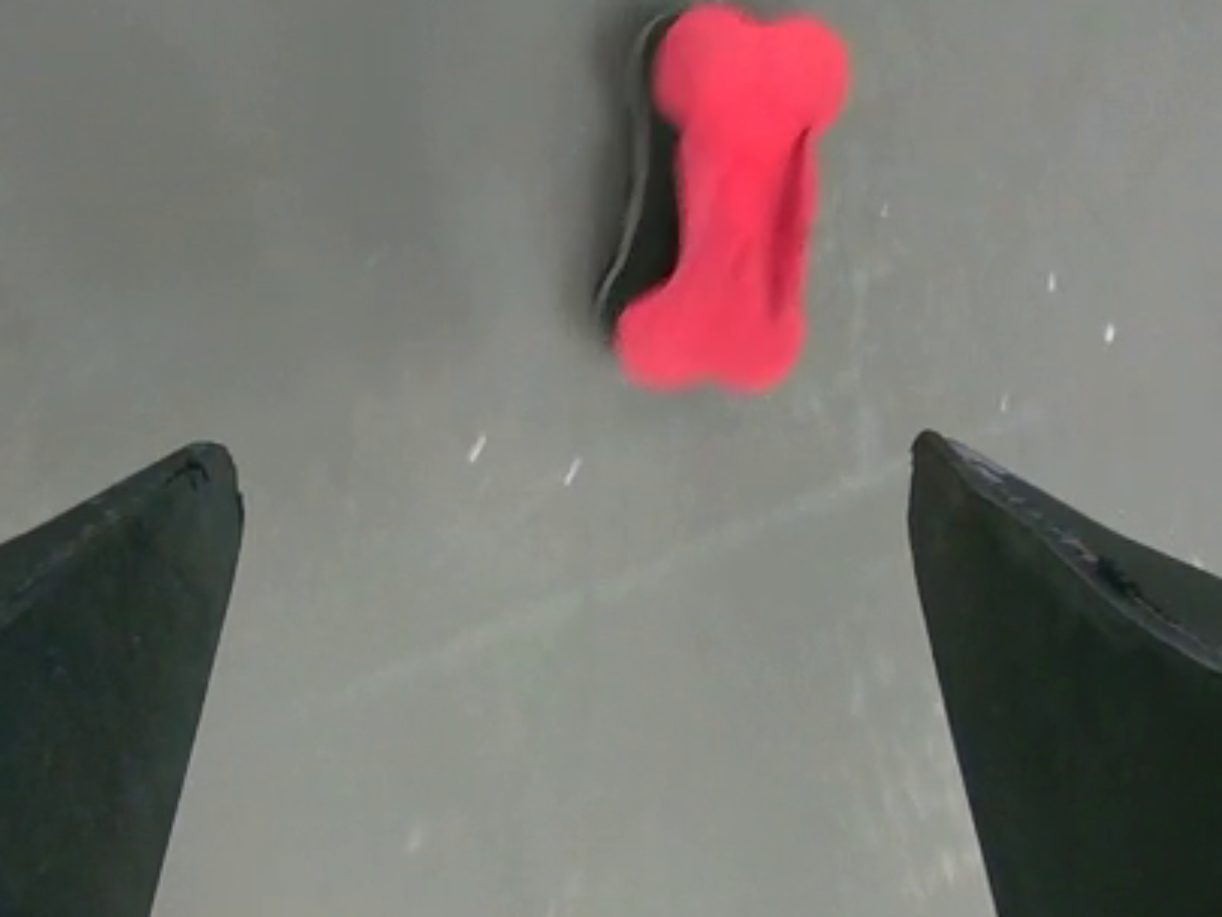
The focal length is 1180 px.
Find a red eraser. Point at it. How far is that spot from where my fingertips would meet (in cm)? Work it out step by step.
Where the fingertips would meet: pixel (569, 470), depth ≈ 14.9 cm
Red eraser: pixel (749, 88), depth ≈ 21.2 cm
Forward = object depth - fingertip depth = 21.2 - 14.9 = 6.3 cm
Right of the fingertips ≈ 3.3 cm
Down from the fingertips ≈ -6.0 cm
Straight-line distance = sqrt(forward^2 + right^2 + down^2) = sqrt(6.3^2 + 3.3^2 + (-6.0)^2) = 9.3 cm
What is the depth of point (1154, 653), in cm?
8.5
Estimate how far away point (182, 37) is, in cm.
21.0
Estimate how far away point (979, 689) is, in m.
0.120
